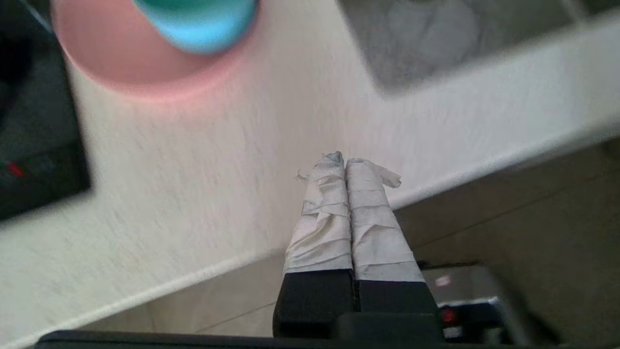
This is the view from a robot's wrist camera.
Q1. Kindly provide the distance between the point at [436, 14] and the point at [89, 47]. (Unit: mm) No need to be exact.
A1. 359

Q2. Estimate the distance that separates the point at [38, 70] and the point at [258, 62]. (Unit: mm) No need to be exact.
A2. 229

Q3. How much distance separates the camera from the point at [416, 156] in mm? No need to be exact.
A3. 302

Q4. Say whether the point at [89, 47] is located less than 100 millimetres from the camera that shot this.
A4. No.

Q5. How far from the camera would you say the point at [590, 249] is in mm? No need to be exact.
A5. 1180

